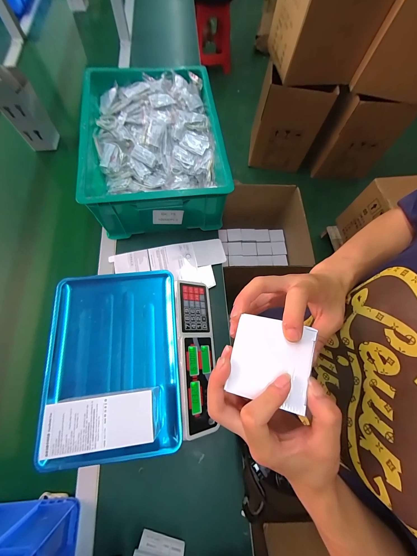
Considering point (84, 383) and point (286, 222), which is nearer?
point (84, 383)

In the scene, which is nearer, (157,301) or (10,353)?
(157,301)

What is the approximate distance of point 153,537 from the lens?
16.67 inches

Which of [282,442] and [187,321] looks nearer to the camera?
[282,442]

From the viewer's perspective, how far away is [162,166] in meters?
0.642

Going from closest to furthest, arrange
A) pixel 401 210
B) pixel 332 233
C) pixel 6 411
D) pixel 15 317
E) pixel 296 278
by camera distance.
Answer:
pixel 296 278, pixel 401 210, pixel 6 411, pixel 15 317, pixel 332 233

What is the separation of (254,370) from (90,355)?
0.377 meters

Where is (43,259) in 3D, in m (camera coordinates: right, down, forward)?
(-0.574, -0.063, 0.775)

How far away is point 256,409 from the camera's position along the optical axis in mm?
174

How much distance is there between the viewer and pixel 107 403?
347 millimetres

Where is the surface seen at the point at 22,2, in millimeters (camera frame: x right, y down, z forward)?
(-911, -1353, 1092)

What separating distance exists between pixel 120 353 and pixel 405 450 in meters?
0.429

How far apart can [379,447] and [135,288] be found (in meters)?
0.443

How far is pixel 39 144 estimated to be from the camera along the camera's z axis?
0.739 m

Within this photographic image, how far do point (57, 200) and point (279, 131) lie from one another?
1446mm

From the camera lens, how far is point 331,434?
17.0 centimetres

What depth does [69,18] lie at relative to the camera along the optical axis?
116.9 centimetres

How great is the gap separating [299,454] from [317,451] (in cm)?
1.4

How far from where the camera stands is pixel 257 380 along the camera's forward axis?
0.198 metres

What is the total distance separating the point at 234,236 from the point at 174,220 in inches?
23.18

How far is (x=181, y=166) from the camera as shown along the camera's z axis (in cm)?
63.2

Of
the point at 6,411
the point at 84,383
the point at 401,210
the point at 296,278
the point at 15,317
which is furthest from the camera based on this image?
the point at 15,317

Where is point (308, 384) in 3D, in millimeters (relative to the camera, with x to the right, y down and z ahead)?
(84, 90, 187)
